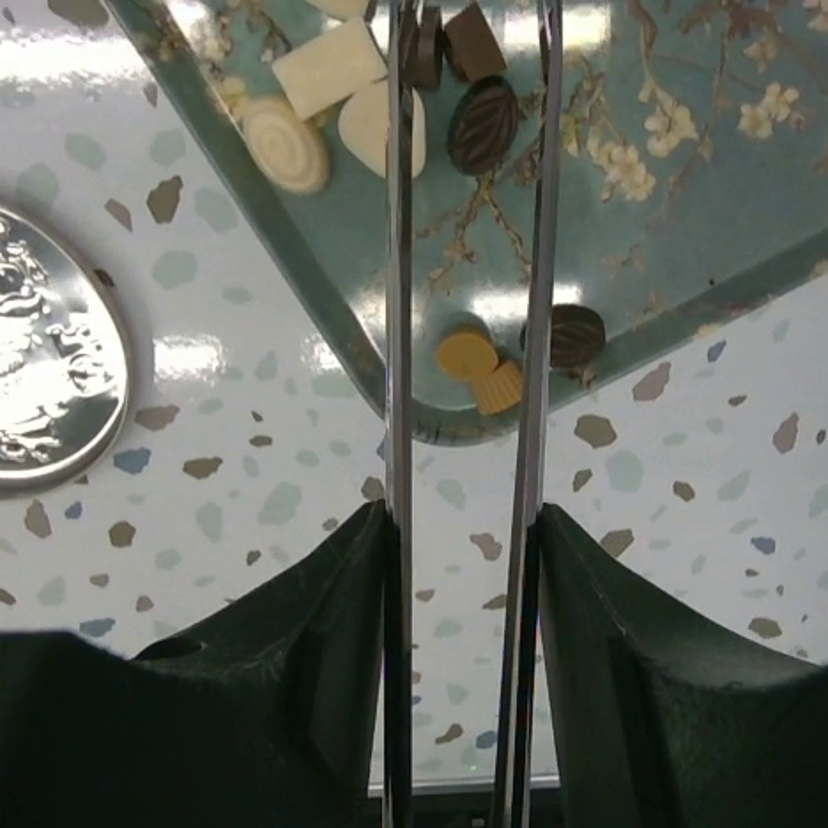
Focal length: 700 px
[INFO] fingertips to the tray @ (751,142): 21.8 centimetres
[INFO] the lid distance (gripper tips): 25.3 centimetres
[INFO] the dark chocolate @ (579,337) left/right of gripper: right
